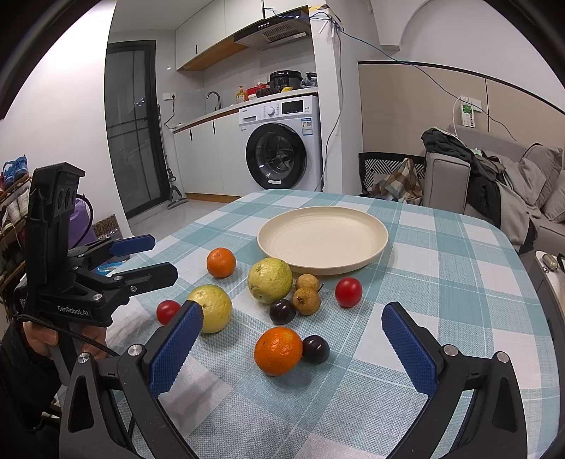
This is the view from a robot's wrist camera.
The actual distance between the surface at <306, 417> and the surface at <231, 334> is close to 11 cm.
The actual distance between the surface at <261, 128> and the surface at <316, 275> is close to 131 cm.
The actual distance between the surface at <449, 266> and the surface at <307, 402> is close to 26 cm.
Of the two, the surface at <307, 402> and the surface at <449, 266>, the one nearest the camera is the surface at <307, 402>.
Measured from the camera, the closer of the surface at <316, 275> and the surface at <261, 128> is the surface at <316, 275>.
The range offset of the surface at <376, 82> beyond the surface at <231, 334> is 102 cm.
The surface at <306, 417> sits 12 cm from the camera.
